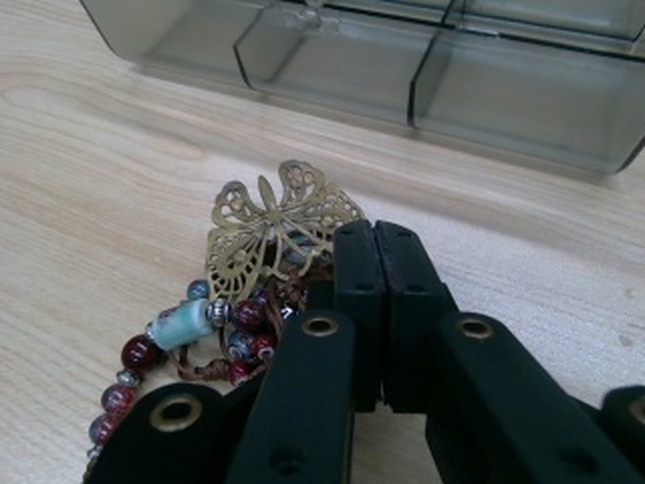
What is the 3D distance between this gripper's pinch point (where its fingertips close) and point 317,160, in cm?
5.0

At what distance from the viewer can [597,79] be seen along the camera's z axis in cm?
9.8

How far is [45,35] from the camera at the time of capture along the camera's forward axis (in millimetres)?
203

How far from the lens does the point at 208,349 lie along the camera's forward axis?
114 mm

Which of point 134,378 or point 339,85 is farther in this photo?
point 339,85

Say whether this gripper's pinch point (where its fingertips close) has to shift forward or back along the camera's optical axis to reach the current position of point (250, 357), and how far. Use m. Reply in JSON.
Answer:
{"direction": "back", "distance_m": 0.020}

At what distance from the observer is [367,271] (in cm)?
8.3

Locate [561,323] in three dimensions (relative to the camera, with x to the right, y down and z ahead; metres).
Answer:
(0.061, 0.021, 0.110)

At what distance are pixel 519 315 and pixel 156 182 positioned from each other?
0.393 ft

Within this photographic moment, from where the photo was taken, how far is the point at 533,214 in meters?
0.13

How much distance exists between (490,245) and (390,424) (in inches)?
2.23

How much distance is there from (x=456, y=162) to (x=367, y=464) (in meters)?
0.09

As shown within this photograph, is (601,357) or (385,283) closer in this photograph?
(385,283)

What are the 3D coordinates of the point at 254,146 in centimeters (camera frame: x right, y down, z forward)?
(-2.3, -3.3, 15.3)

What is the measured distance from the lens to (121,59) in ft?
0.61

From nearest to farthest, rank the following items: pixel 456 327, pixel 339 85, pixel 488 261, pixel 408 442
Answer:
pixel 456 327 → pixel 408 442 → pixel 488 261 → pixel 339 85

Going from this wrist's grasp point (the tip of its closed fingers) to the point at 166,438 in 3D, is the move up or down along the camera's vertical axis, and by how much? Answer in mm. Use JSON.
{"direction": "down", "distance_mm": 17}

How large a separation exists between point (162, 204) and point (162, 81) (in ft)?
0.20

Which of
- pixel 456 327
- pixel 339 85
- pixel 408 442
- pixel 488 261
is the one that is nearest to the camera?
pixel 456 327

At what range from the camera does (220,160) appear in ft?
0.50

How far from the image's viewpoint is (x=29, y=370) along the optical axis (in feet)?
0.39

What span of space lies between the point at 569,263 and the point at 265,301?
0.274 ft

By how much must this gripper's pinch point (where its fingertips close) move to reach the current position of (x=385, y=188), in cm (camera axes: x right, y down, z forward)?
(0.8, -2.3, 2.5)

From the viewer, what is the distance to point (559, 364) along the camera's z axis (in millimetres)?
105

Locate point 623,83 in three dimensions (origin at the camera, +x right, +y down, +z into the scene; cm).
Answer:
(6.8, -3.6, 9.6)

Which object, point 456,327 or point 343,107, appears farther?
point 343,107
